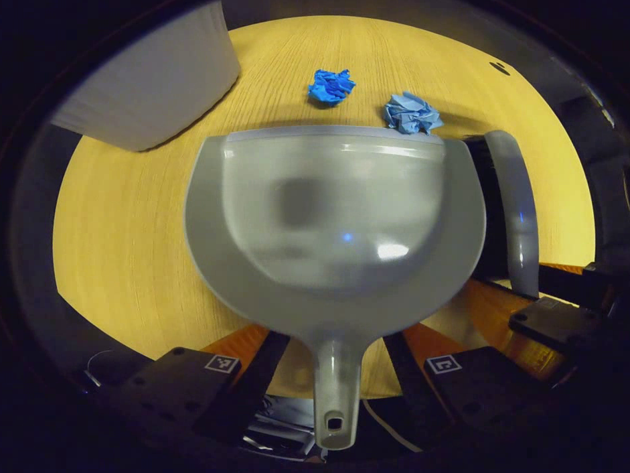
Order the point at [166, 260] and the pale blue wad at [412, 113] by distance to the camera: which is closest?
The pale blue wad at [412, 113].
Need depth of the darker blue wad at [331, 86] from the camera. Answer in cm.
Roughly 15.3 cm.
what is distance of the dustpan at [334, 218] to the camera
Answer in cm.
Roughly 15.6 cm.
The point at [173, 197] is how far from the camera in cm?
Roughly 18.3 cm.
